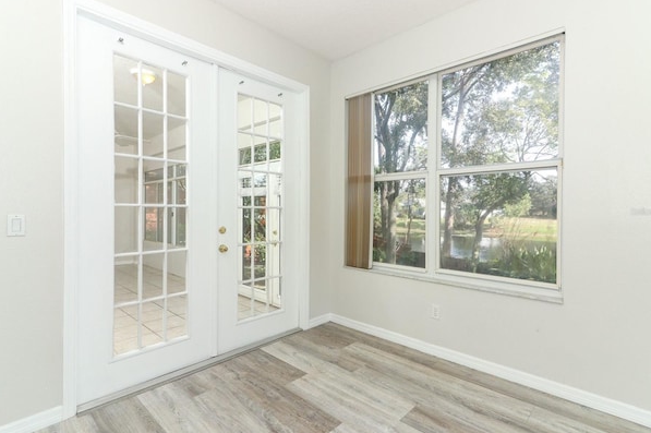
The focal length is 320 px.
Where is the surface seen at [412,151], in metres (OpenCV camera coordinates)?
(0.83, -0.62, 3.06)

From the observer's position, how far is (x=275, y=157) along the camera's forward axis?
3113 mm

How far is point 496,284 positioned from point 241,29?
2.98m

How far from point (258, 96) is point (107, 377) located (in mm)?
2451

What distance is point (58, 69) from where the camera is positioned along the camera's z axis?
1.84 meters

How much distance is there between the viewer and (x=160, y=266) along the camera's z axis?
2.33 m

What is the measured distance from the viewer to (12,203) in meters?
1.71

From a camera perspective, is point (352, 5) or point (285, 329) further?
point (285, 329)

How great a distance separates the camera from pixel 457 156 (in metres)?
2.76

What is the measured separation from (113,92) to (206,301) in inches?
64.7

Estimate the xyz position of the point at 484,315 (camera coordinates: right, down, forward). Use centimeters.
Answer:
(123, 77, 254)

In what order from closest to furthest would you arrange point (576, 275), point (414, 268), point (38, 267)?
point (38, 267) → point (576, 275) → point (414, 268)

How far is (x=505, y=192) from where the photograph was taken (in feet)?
8.29

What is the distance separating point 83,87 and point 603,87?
3252mm

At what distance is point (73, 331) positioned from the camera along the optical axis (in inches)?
75.2

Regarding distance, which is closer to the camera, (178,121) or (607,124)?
(607,124)

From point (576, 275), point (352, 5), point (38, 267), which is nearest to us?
point (38, 267)

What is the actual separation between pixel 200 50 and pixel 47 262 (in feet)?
5.84

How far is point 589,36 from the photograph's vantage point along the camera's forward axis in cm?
209

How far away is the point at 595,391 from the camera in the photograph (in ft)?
6.86

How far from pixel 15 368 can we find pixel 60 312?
1.05 feet

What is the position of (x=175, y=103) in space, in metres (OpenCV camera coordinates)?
(-1.14, -0.86, 2.40)
